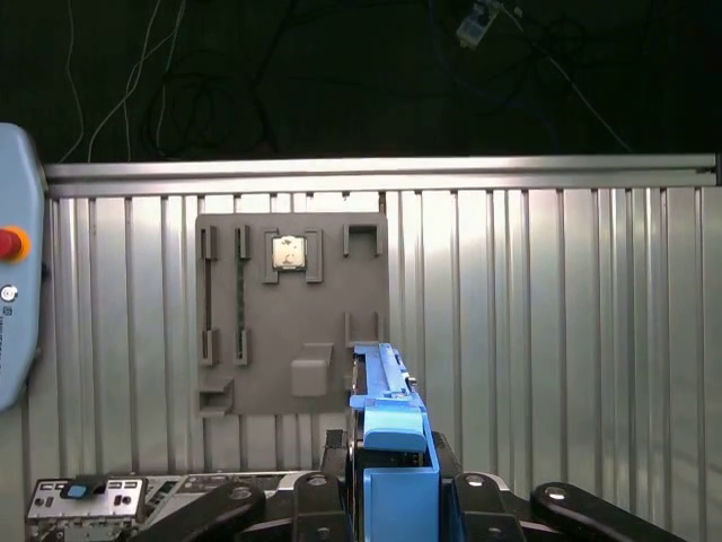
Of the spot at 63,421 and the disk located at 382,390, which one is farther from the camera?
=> The spot at 63,421
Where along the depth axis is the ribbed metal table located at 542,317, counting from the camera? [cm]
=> 49.7 cm
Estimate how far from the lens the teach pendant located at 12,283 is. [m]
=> 0.449 m
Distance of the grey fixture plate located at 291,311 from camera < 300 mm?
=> No
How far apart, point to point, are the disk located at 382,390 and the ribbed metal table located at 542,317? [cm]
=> 39.0 cm
